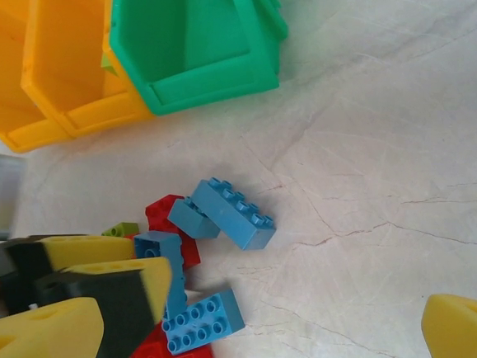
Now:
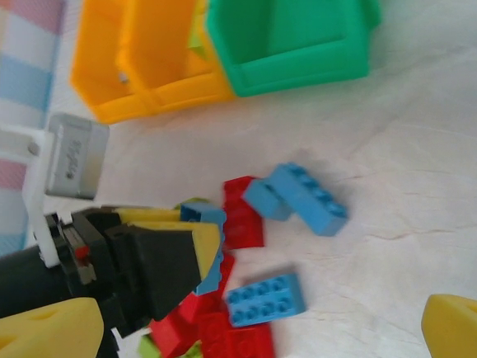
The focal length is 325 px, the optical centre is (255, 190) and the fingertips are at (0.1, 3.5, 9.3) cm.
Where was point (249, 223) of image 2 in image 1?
[177, 244]
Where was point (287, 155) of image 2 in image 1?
[210, 170]
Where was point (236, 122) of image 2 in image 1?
[158, 141]
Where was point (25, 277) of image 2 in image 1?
out of view
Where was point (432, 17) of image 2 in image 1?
[332, 30]
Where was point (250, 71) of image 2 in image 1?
[163, 89]
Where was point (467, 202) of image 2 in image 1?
[380, 201]
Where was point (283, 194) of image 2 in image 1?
[208, 211]
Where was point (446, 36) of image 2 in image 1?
[345, 47]
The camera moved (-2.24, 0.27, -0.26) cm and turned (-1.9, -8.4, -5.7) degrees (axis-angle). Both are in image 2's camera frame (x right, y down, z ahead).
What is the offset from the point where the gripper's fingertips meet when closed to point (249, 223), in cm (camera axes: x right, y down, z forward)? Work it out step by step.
Same point in image 1: (177, 244)
Lens distortion: small
Without the rotation = (177, 244) rotated by (1.9, 8.4, 5.7) degrees = (222, 226)
Disparity in x = 222 − 249 = -27 px
Pixels from centre = 222 − 255 = -33 px
Depth = (focal length × move right − pixels from centre × move ahead) ÷ disparity = (325 × (-2.24) − (-33) × (-0.26)) ÷ (-27) = (-728 − 8.58) ÷ (-27) = -736.58 ÷ (-27) = 27.3 cm
Right of the camera = (x − centre x) × depth ÷ focal length = (249 − 255) × 27.3 ÷ 325 = -0.5 cm
Down from the camera = (y − centre y) × depth ÷ focal length = (223 − 190) × 27.3 ÷ 325 = 2.8 cm
Offset = (right, down, depth) − fingertips = (-0.5, 2.8, 27.3) − (0.1, 3.5, 9.3) = (-0.6, -0.7, 18.0) cm
Between the fingers? no
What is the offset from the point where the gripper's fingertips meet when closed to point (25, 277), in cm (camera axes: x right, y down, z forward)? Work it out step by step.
Same point in image 1: out of view, so can't triangulate
Depth by eye ≈ 16.5 cm
Right of the camera = (x − centre x) × depth ÷ focal length = (25 − 255) × 16.5 ÷ 325 = -11.7 cm
Down from the camera = (y − centre y) × depth ÷ focal length = (277 − 190) × 16.5 ÷ 325 = 4.4 cm
Offset = (right, down, depth) − fingertips = (-11.7, 4.4, 16.5) − (0.1, 3.5, 9.3) = (-11.8, 0.9, 7.2) cm
Between the fingers? no
